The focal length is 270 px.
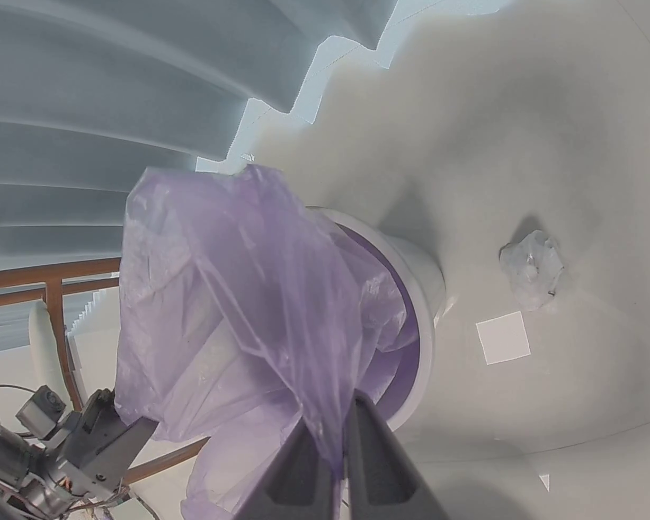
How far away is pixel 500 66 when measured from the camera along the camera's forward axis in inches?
12.61

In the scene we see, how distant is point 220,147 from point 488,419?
747 millimetres

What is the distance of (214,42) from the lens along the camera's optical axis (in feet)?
1.032

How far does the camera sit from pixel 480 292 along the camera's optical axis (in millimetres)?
370

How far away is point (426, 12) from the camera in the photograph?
369 millimetres

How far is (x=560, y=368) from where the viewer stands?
0.303 meters

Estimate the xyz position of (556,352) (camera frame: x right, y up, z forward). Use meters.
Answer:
(0.337, -0.137, 0.308)

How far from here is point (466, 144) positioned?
36.6 cm

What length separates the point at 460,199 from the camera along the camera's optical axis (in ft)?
1.241

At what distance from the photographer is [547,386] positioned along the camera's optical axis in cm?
31.4

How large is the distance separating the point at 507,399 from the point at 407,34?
64.6 centimetres

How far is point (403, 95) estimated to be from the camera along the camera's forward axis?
412mm

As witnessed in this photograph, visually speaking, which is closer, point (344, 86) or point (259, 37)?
point (259, 37)

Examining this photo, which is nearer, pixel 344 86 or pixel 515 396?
pixel 515 396

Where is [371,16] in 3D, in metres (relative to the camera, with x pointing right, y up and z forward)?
(0.066, 0.379, 0.336)

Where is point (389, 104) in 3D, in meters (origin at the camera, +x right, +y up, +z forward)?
(0.108, 0.268, 0.427)

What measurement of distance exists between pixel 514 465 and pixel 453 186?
48.6 cm

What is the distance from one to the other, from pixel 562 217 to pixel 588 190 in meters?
0.056

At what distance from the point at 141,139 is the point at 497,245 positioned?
626mm

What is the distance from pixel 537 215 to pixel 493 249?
0.082m
